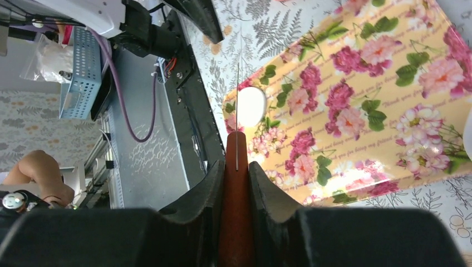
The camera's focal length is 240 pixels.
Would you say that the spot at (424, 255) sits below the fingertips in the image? Yes.
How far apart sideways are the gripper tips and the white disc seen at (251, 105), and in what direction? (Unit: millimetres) Just about 21 mm to the right.
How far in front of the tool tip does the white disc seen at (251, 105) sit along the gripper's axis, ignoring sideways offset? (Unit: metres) About 0.198 m.
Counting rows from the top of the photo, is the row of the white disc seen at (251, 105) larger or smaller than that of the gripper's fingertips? The row number is smaller for the white disc seen at (251, 105).
